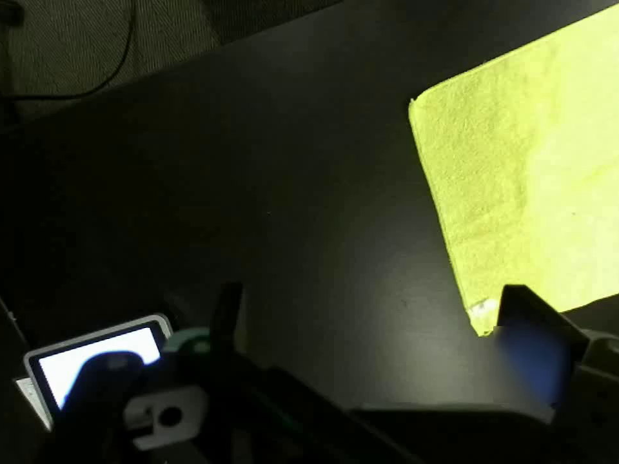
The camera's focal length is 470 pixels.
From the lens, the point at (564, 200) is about 24.5 inches away.
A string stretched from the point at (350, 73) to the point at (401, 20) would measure 3.2 inches.
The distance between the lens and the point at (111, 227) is 26.7 inches.
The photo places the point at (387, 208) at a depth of 25.3 inches.
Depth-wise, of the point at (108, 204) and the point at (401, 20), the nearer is the point at (401, 20).
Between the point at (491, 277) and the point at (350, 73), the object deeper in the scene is the point at (491, 277).
